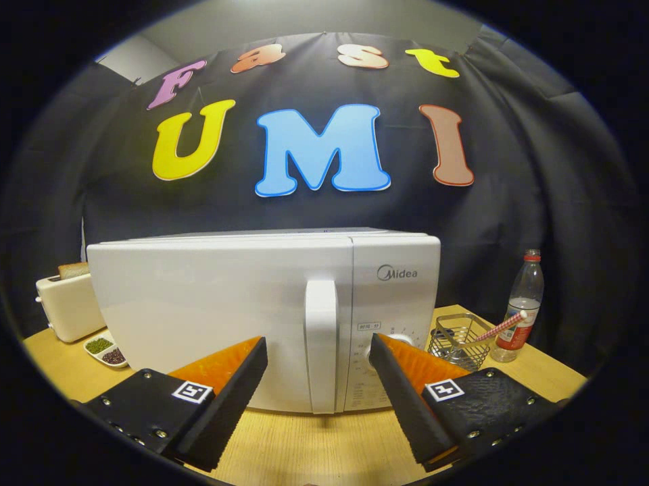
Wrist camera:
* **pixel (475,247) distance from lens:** 49.2 centimeters.
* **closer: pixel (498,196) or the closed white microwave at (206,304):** The closed white microwave at (206,304).
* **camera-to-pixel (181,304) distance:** 15.5 centimeters.
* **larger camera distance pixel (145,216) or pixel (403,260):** Pixel (145,216).
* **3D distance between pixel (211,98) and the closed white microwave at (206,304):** 78.2 centimeters.
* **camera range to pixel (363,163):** 50.8 centimeters.
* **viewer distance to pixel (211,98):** 52.2 centimeters.
